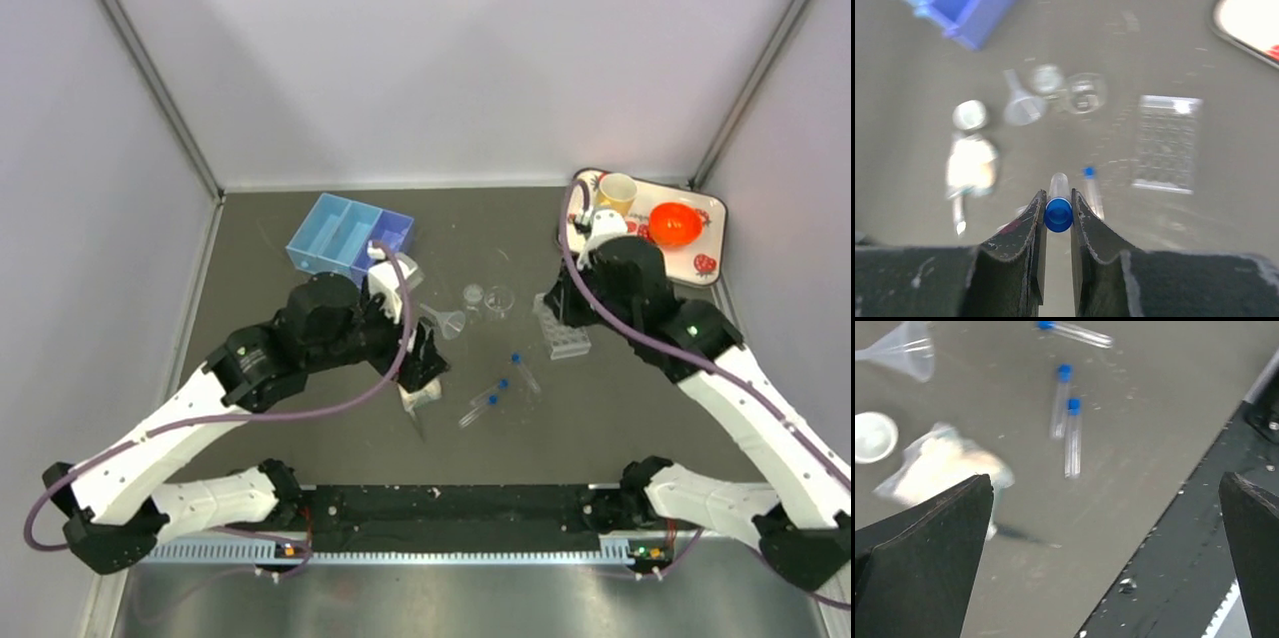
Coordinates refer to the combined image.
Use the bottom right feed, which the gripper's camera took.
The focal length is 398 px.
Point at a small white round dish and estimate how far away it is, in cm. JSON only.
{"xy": [867, 436], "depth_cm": 35.3}
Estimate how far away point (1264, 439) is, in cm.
50.4
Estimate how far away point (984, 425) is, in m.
0.415
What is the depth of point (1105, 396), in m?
0.458
